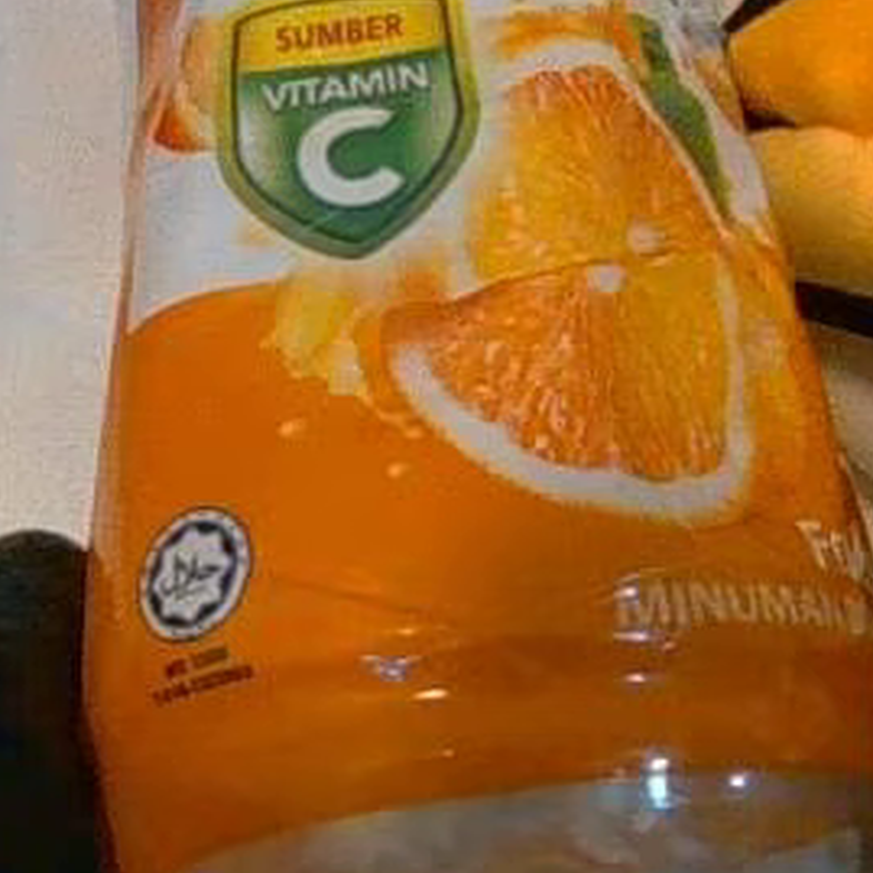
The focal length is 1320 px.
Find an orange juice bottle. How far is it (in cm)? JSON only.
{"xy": [465, 374], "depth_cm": 7.6}
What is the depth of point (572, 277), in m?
0.079
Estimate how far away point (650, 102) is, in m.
0.088
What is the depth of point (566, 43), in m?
0.088
